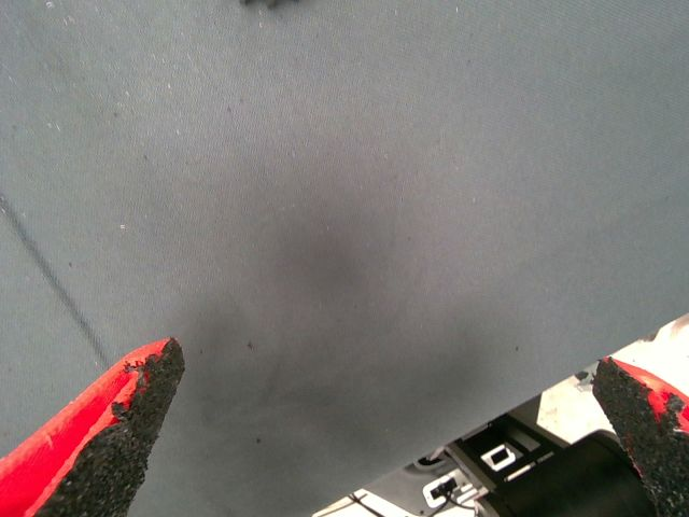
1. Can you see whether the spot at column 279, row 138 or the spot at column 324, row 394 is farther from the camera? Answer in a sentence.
Ranking the spot at column 279, row 138 and the spot at column 324, row 394 by depth, the farther comes out as the spot at column 324, row 394.
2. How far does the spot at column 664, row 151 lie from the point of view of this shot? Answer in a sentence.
The depth of the spot at column 664, row 151 is 7.0 in.
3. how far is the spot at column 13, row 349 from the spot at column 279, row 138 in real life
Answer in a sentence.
As the crow flies, the spot at column 279, row 138 to the spot at column 13, row 349 is 4.3 in.
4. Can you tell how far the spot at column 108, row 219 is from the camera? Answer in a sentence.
From the lens, the spot at column 108, row 219 is about 5.2 in away.
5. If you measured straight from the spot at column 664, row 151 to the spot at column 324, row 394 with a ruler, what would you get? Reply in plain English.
Straight-line distance, the spot at column 664, row 151 to the spot at column 324, row 394: 6.9 in.
